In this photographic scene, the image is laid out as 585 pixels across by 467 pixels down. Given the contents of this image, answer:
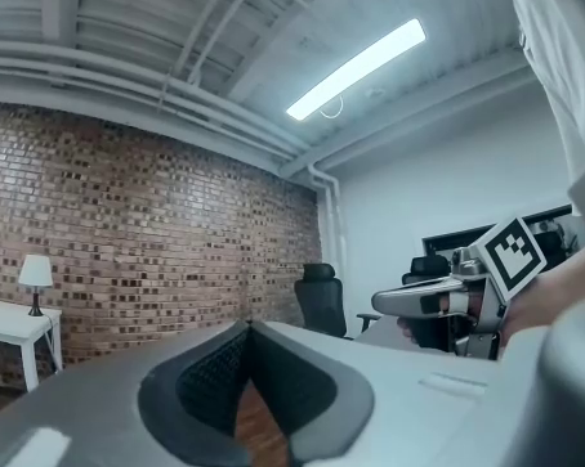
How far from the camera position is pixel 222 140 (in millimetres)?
1972

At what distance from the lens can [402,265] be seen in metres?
2.208

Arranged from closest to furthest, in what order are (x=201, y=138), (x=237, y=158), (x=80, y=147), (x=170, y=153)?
(x=80, y=147) → (x=170, y=153) → (x=201, y=138) → (x=237, y=158)

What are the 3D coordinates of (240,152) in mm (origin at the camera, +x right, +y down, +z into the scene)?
(-598, -982, 2148)

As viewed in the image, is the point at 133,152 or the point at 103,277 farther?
the point at 133,152

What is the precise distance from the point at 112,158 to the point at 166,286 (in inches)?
46.89

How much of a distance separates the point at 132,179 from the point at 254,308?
172.6 centimetres

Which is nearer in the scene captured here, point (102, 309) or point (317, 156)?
point (102, 309)

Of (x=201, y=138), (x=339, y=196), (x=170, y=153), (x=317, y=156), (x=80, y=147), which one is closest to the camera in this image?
(x=80, y=147)

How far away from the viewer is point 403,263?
2204 millimetres

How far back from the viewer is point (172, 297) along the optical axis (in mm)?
1353

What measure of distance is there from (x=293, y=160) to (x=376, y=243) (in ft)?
4.961

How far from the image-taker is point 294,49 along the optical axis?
1.350m

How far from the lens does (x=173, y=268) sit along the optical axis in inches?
55.22

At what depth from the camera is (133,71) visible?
33.80 inches

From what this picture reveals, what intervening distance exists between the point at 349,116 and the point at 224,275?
246.7 cm

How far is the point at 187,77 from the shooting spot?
4.286ft

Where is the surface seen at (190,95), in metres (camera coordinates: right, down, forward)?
(-0.868, -1.265, 1.347)

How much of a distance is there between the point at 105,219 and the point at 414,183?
3126 millimetres

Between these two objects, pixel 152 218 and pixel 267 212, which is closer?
pixel 152 218

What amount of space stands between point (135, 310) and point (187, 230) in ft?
2.637

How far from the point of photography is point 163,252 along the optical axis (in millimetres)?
1353

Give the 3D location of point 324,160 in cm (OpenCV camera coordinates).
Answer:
(43.3, -94.8, 246.9)
